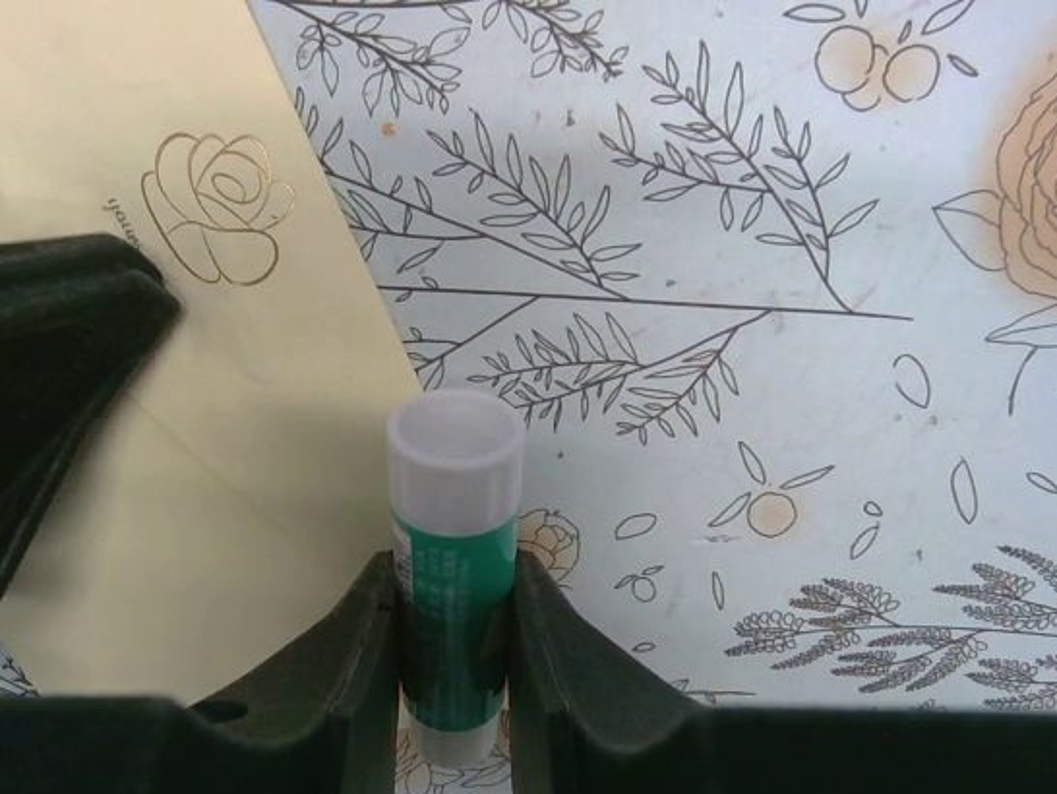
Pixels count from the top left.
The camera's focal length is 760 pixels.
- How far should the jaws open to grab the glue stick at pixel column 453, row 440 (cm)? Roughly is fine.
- Looks like 2 cm.
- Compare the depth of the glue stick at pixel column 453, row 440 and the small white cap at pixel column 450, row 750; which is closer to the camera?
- The glue stick, by the look of it.
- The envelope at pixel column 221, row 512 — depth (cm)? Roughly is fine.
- Looks like 15 cm.
